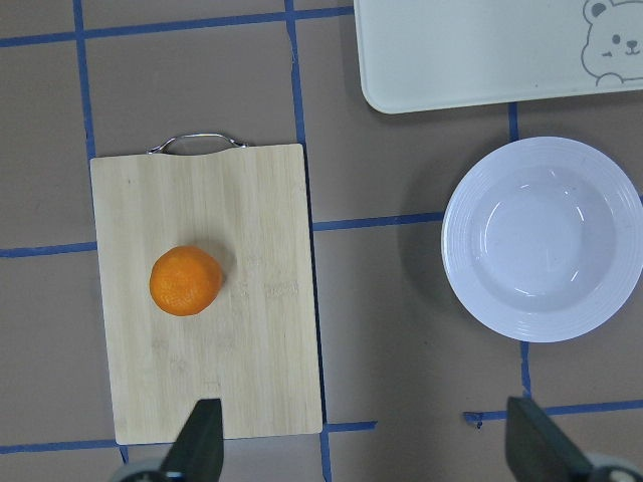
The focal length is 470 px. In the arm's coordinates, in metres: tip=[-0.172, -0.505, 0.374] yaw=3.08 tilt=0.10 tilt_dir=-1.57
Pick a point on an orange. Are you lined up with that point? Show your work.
Orange: at (186, 281)
Spot straight below the gripper: (340, 287)
Error right in the image ~ -0.154 m
Error up in the image ~ 0.018 m
Image right, in the arm's axes = (cos(yaw), sin(yaw)) = (cos(3.08), sin(3.08)) = (-0.998, 0.062)
Image up, in the arm's axes = (-sin(yaw), cos(yaw)) = (-0.062, -0.998)
Move = error right * image right + error up * image up = -0.154 * (-0.998, 0.062) + 0.018 * (-0.062, -0.998) = (0.153, -0.028) m
Target = tip + move = (-0.172, -0.505) + (0.153, -0.028) = (-0.019, -0.533) m
Length of the move = sqrt(0.153**2 + (-0.028)**2) = 0.156 m
Lined up (within 0.02 m)? 0.156 >= 0.02, so no
